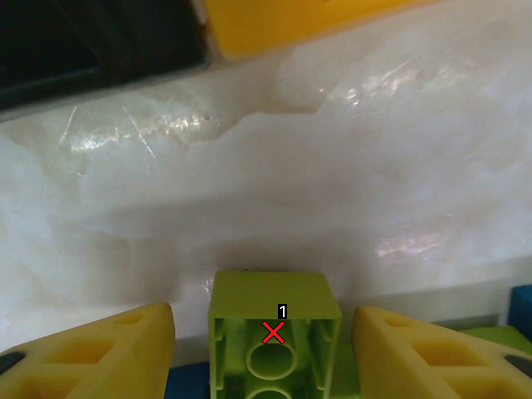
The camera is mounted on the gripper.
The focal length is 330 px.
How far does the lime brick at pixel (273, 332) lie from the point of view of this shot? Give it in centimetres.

8.3

